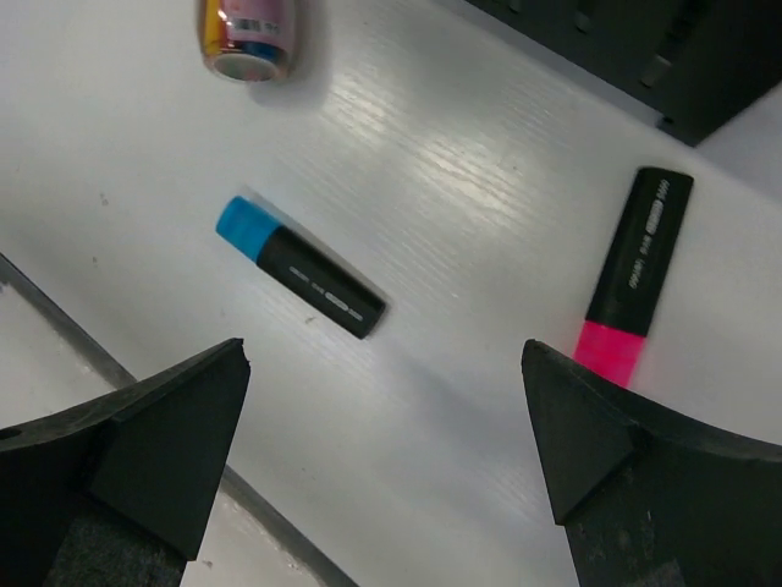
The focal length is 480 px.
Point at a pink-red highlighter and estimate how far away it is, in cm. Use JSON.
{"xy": [620, 314], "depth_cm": 21.1}
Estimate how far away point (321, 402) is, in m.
0.271
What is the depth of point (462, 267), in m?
0.244
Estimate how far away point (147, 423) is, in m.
0.092
